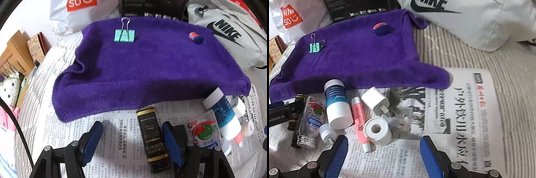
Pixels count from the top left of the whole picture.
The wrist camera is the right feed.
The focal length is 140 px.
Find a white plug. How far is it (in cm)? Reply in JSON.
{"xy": [375, 99], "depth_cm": 18.8}
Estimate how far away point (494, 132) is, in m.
0.145
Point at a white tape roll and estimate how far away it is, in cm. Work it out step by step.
Position in the image: (378, 130)
Endpoints: (366, 136), (389, 127)
Apparent span = sqrt((389 - 366)^2 + (136 - 127)^2) = 25 px
Actual span ≈ 2.9 cm
Depth = focal length * actual span / apparent span = 140 * 2.9 / 25 = 16.2 cm
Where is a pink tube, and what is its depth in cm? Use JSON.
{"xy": [359, 120], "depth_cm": 19.4}
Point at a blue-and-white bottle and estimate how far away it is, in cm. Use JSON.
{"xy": [337, 104], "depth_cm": 18.9}
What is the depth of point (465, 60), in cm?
22.2
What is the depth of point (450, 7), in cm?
20.3
